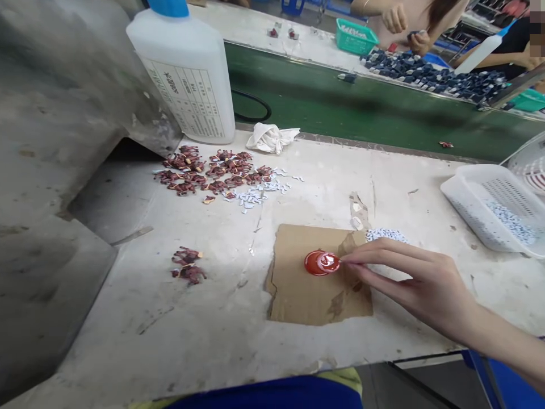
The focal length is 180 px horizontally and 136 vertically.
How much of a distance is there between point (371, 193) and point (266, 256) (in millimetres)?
220

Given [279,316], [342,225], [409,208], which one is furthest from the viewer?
[409,208]

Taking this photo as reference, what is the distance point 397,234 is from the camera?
244 millimetres

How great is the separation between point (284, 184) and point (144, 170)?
18.7cm

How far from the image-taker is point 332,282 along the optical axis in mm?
205

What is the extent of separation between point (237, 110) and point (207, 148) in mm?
136

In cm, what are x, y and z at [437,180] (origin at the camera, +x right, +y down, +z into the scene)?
(34.2, -6.6, 31.8)

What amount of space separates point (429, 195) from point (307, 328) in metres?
0.348

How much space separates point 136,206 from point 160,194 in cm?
3.1

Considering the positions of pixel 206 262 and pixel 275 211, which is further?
pixel 275 211

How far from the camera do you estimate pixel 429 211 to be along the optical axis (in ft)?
0.913

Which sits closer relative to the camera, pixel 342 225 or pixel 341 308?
pixel 341 308

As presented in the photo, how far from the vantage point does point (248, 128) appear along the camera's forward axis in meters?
0.316

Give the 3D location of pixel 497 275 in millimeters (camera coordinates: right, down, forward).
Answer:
(364, 152, 229)

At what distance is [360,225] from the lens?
253 millimetres

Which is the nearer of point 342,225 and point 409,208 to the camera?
point 342,225

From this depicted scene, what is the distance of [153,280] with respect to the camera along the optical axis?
0.202 metres

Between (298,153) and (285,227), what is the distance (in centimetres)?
17.6

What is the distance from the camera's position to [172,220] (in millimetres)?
234

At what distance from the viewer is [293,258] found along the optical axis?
216 millimetres

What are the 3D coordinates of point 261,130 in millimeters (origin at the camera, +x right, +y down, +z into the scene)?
(-15, -148, 274)

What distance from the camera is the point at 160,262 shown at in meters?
0.211

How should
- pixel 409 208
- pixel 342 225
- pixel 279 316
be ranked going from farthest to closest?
pixel 409 208 → pixel 342 225 → pixel 279 316
